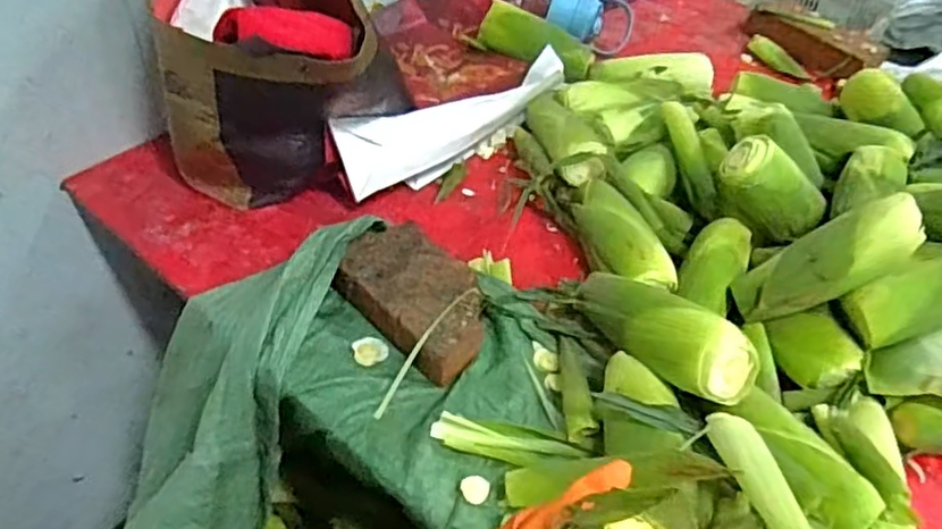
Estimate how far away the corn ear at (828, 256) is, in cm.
74.1
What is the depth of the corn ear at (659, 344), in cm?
69.9
